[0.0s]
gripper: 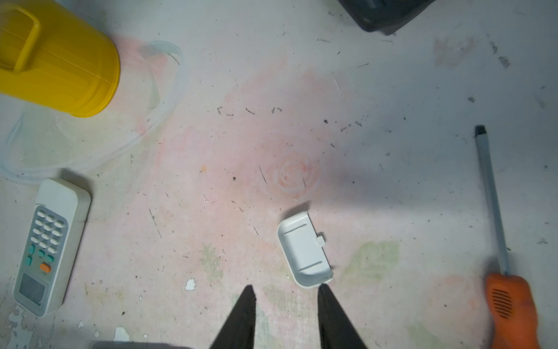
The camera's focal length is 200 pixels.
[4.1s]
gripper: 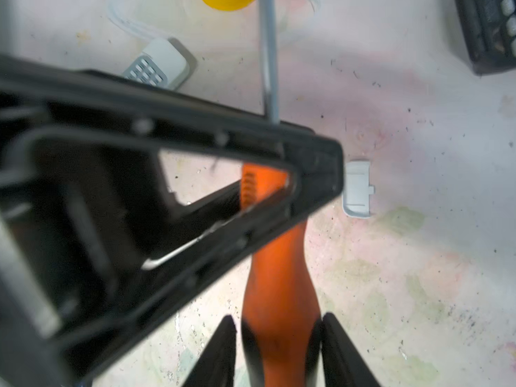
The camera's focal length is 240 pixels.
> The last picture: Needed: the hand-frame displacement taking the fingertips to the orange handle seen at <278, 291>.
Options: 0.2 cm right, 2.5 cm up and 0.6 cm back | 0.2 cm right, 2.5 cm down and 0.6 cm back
0.2 cm right, 2.5 cm up and 0.6 cm back
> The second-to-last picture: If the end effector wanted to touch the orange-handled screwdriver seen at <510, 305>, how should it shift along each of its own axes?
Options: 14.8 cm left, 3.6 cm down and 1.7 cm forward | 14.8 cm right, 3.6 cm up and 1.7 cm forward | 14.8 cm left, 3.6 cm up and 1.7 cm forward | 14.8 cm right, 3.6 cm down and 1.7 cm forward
14.8 cm right, 3.6 cm down and 1.7 cm forward
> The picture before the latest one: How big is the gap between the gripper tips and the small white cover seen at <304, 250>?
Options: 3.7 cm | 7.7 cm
7.7 cm
